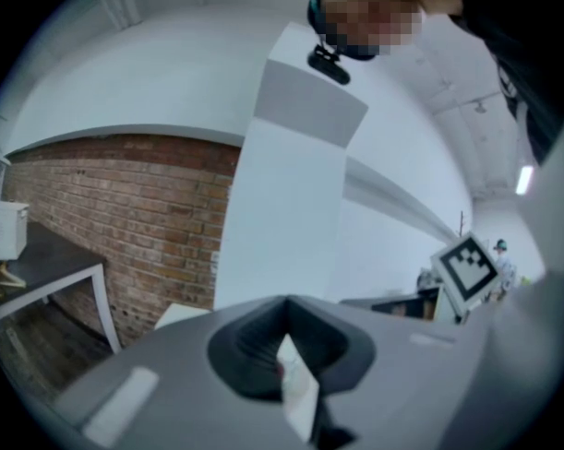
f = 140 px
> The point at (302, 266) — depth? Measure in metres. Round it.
approx. 0.49 metres
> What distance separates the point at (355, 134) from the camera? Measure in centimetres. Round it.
approx. 58 centimetres
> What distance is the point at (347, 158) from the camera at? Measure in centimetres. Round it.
approx. 58 centimetres
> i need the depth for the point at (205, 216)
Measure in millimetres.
approx. 581 millimetres
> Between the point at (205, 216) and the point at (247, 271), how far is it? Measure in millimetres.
approx. 331 millimetres
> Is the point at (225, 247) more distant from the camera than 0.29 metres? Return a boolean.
true
